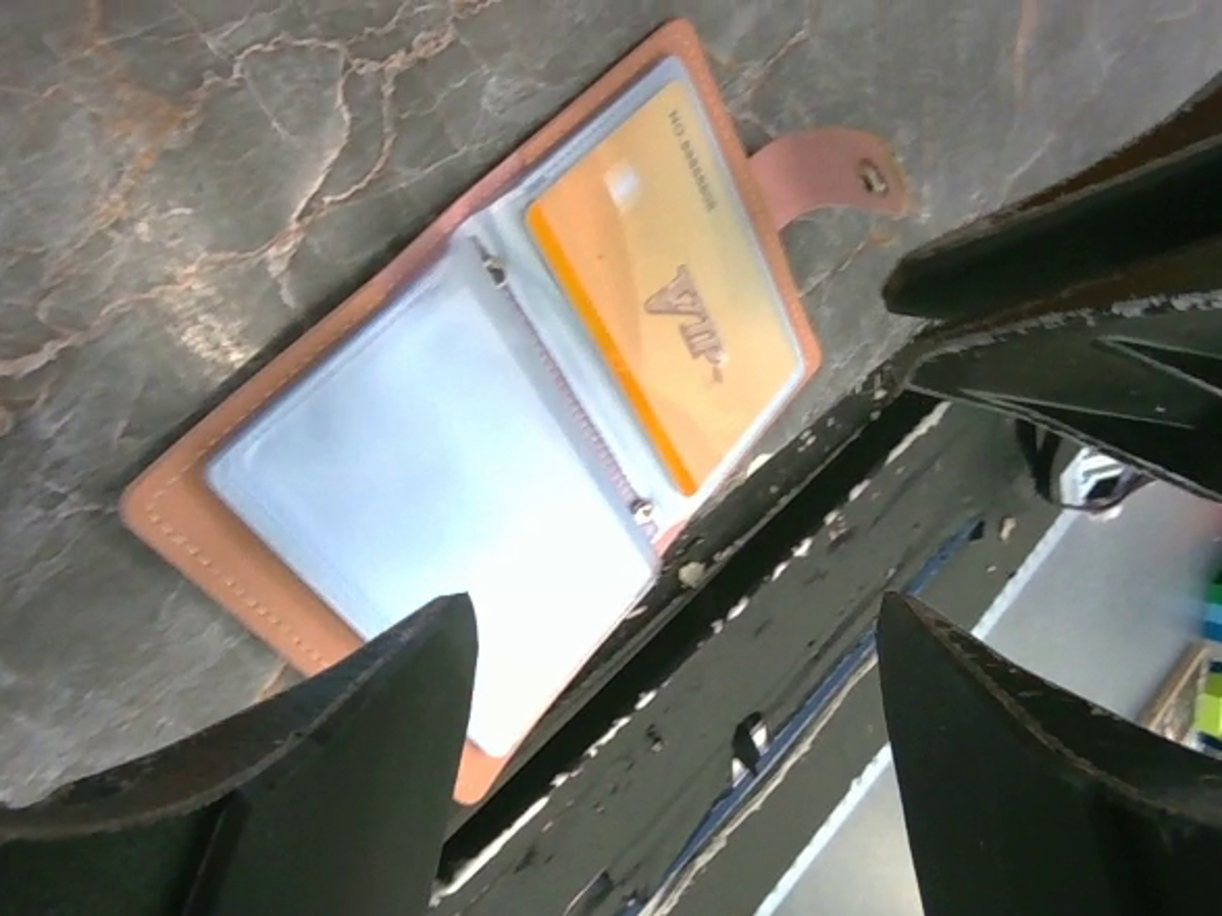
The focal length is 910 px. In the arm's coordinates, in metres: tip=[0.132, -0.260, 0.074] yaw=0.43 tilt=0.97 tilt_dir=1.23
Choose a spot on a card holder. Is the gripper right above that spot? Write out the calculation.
Card holder: at (486, 438)
Going straight down, the gripper lands at: (472, 540)
Offset right in the picture ~ 0.005 m
Offset up in the picture ~ 0.021 m
Picture right, in the arm's axes = (cos(yaw), sin(yaw)) = (cos(0.43), sin(0.43)) = (0.909, 0.417)
Picture up, in the arm's axes = (-sin(yaw), cos(yaw)) = (-0.417, 0.909)
Move = offset right * picture right + offset up * picture up = 0.005 * (0.909, 0.417) + 0.021 * (-0.417, 0.909) = (-0.004, 0.021) m
Goal = tip + move = (0.132, -0.260) + (-0.004, 0.021) = (0.128, -0.239) m
Length of the move = sqrt((-0.004)**2 + 0.021**2) = 0.021 m
Lined up (within 0.02 m)? 0.021 >= 0.02, so no
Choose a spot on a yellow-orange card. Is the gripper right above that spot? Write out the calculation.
Yellow-orange card: at (638, 223)
Going straight down, the gripper lands at: (472, 540)
Offset right in the picture ~ 0.045 m
Offset up in the picture ~ 0.065 m
Picture right, in the arm's axes = (cos(yaw), sin(yaw)) = (cos(0.43), sin(0.43)) = (0.909, 0.417)
Picture up, in the arm's axes = (-sin(yaw), cos(yaw)) = (-0.417, 0.909)
Move = offset right * picture right + offset up * picture up = 0.045 * (0.909, 0.417) + 0.065 * (-0.417, 0.909) = (0.014, 0.078) m
Goal = tip + move = (0.132, -0.260) + (0.014, 0.078) = (0.146, -0.182) m
Length of the move = sqrt(0.014**2 + 0.078**2) = 0.079 m
Lined up (within 0.02 m)? 0.079 >= 0.02, so no
